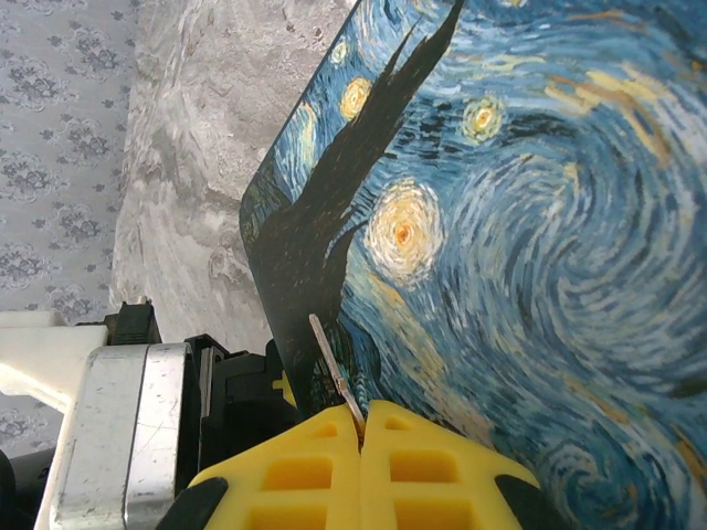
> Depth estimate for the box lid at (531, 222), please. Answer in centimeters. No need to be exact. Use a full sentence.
The camera sees the box lid at (531, 222) at a depth of 8 cm.
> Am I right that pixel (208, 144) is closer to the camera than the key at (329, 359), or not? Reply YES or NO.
NO
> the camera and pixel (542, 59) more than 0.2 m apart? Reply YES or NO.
NO
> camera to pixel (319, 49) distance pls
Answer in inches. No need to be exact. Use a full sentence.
The z-distance from the camera to pixel (319, 49) is 10 in.
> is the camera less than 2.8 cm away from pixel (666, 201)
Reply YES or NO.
NO
